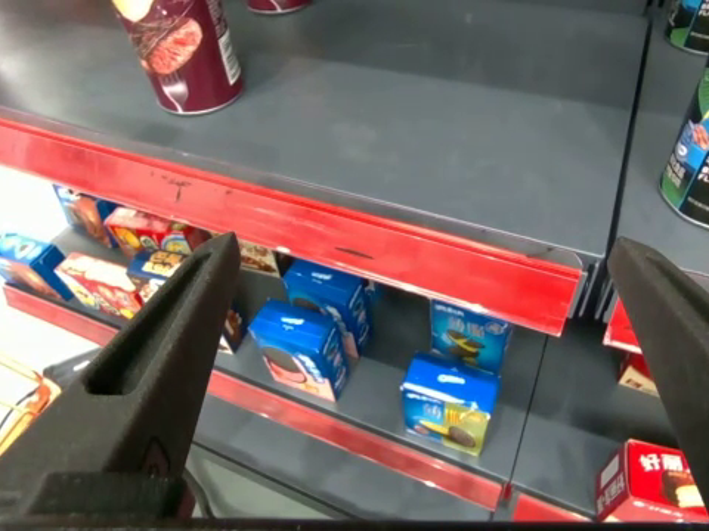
is the spot at (48, 42) nearer to camera compared to the spot at (618, 174)
True or false? -> false
Estimate how far from the lens the spot at (219, 278) is. -> Roughly 10.7 cm from the viewpoint.
Please tell me the depth of the spot at (296, 198) as seen from the camera. -> Roughly 29.9 cm from the viewpoint.
Depth estimate for the spot at (107, 437), please. -> Close to 6.9 cm.
At what distance from the camera does the spot at (299, 294) appear? -> Roughly 57.5 cm.
Kindly provide the distance between the spot at (610, 503) and the spot at (299, 294). -> Somewhere around 39.4 cm.
Q: distance between the spot at (107, 437) and the spot at (48, 42)? -> About 51.6 cm, straight-line.
